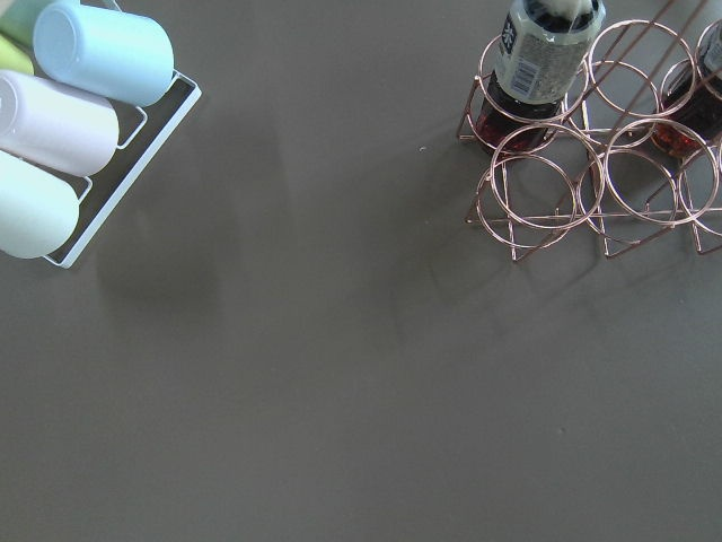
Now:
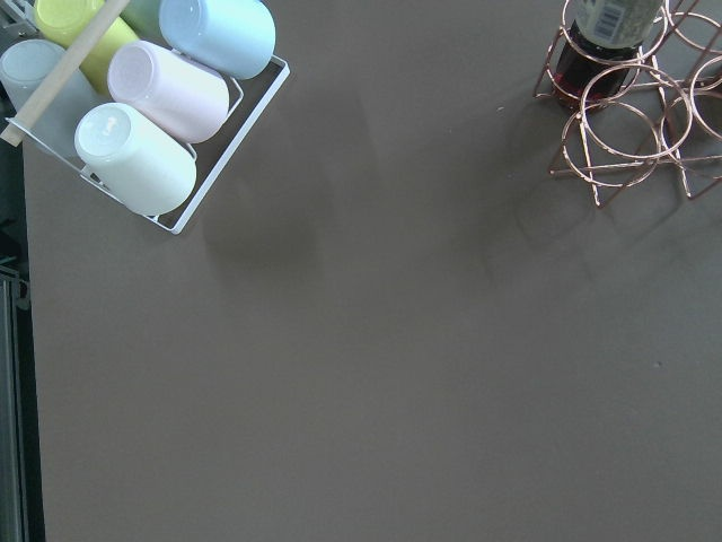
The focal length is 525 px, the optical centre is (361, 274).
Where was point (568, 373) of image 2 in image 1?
[471, 436]
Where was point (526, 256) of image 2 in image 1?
[437, 310]
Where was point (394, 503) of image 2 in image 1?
out of view
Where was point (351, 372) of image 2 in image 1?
[247, 427]
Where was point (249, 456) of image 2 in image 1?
[133, 515]
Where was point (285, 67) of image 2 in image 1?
[196, 88]
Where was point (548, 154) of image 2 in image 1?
[467, 202]
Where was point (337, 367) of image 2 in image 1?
[233, 422]
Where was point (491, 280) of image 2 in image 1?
[399, 334]
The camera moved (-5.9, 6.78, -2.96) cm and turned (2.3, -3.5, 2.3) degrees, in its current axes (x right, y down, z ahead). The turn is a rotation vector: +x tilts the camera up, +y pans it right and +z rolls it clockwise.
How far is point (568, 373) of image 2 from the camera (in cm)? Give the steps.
In image 1: (471, 436)
Lens distortion: small
Corrected for the turn = (471, 436) rotated by (-2.3, 3.5, -2.3) degrees = (514, 457)
Shift in y = 457 - 373 = 84 px
Pixels from centre = 457 - 274 = 183 px
Depth = (focal length · move down - pixels from centre · move ahead) / shift = (525 · 6.78 - 183 · (-2.96)) / 84 = (3559.5 - (-541.68)) / 84 = 4101.18 / 84 = 48.8 cm
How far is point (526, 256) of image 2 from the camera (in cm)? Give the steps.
In image 1: (437, 310)
Lens distortion: small
Corrected for the turn = (437, 310) rotated by (-2.3, 3.5, -2.3) degrees = (472, 328)
Shift in y = 328 - 256 = 72 px
Pixels from centre = 328 - 274 = 54 px
Depth = (focal length · move down - pixels from centre · move ahead) / shift = (525 · 6.78 - 54 · (-2.96)) / 72 = (3559.5 - (-159.84)) / 72 = 3719.34 / 72 = 51.7 cm
